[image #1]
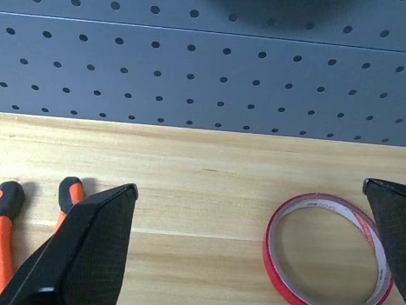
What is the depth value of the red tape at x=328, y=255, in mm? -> about 228 mm
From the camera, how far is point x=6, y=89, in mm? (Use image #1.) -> about 272 mm
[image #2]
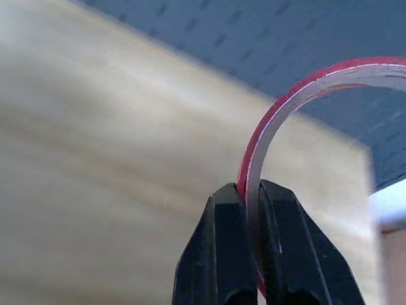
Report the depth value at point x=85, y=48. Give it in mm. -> about 253 mm
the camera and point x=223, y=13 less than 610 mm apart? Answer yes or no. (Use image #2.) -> yes
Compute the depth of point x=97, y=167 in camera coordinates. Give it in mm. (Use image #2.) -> about 212 mm
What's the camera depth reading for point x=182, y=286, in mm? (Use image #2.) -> about 65 mm
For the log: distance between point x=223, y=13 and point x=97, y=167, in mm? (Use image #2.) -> about 140 mm
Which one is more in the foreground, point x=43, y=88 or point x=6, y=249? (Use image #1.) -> point x=6, y=249
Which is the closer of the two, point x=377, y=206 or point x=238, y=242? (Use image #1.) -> point x=377, y=206
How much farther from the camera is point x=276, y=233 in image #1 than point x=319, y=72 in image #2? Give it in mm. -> 143 mm
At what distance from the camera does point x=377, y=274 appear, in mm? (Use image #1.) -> about 221 mm
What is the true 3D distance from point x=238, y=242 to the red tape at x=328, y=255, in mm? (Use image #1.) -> about 62 mm
